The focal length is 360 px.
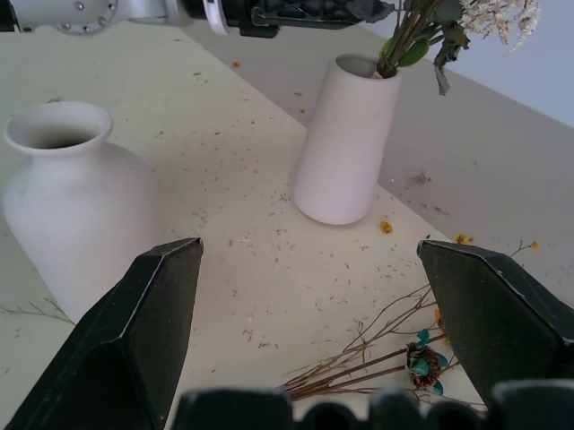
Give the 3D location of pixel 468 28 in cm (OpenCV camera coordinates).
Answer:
(11.5, -11.6, 21.8)

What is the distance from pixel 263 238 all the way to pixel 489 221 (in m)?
0.248

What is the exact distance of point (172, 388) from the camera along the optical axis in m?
0.076

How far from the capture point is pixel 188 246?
0.093 metres

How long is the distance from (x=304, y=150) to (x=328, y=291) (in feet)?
0.409

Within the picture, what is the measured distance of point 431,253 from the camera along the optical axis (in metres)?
0.097

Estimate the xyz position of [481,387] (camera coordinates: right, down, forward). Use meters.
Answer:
(0.042, 0.037, 0.076)

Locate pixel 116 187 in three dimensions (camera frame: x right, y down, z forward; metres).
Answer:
(-0.085, -0.014, 0.178)

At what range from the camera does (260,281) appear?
0.289 meters

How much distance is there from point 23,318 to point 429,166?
434 mm

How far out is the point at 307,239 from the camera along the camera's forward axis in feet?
1.081

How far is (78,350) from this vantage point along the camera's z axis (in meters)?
0.057

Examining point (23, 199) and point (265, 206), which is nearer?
point (23, 199)

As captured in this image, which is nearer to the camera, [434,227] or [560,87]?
[434,227]

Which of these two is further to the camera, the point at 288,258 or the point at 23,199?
the point at 288,258

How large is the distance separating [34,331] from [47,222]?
109 mm

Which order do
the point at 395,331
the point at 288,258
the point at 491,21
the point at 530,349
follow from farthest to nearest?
the point at 288,258, the point at 395,331, the point at 491,21, the point at 530,349

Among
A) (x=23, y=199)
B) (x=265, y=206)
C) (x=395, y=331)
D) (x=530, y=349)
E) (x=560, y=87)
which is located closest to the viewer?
(x=530, y=349)

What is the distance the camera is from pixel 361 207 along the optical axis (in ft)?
1.108

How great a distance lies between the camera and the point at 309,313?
274 millimetres

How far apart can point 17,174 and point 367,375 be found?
24.2 centimetres

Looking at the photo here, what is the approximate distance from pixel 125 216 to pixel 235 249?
0.442 ft

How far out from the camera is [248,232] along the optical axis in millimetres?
326
